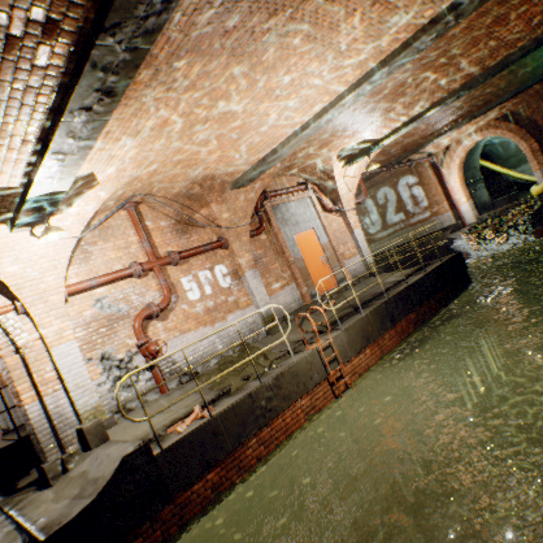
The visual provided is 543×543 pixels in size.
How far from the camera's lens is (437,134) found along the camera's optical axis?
53.4 feet

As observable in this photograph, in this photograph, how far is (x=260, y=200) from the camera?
12.6 meters

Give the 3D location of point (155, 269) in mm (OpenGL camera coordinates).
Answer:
(-2692, 45, -9764)

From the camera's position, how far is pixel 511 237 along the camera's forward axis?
18.1 metres

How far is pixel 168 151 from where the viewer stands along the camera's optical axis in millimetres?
7892

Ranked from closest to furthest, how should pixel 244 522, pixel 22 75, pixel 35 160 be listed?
1. pixel 22 75
2. pixel 35 160
3. pixel 244 522

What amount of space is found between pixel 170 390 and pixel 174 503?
288 cm

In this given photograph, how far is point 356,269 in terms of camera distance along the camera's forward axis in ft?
48.1

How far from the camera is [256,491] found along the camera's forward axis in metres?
7.39

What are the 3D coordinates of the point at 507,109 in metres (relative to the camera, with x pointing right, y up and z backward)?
(10.56, 7.23, -18.30)

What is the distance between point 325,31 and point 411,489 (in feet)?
32.3

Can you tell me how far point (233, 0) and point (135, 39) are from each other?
1.27m

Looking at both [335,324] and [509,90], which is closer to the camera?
[335,324]

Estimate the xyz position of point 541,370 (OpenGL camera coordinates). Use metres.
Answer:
(9.28, -3.42, -14.01)

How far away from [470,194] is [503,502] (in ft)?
59.4

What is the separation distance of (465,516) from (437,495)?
774mm

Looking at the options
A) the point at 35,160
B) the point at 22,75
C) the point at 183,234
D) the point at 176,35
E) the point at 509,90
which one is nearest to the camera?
the point at 22,75

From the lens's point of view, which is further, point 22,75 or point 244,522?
point 244,522

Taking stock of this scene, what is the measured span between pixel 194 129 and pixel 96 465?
5849mm

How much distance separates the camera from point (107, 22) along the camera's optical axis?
3553 mm

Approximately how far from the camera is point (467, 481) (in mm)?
10103

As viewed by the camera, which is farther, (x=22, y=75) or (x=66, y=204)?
(x=66, y=204)

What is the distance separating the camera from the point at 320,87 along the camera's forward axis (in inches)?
292
